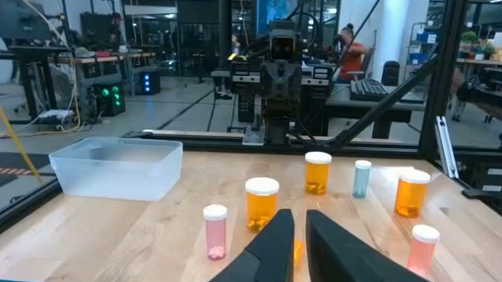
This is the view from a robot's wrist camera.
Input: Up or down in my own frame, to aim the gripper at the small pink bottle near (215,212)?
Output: In the gripper frame, pointing straight at the small pink bottle near (215,212) requires the gripper to move down.
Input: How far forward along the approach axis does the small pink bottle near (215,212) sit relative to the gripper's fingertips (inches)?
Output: 8.8 in along the approach axis.
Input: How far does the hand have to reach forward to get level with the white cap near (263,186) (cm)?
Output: It's 29.1 cm.
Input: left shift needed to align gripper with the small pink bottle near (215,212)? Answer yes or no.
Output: Yes.
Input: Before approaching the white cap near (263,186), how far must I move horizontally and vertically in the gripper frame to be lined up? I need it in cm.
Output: In the tool frame, pointing the fingers straight at the white cap near (263,186) calls for a shift of 2.2 cm to the left and 10.9 cm down.
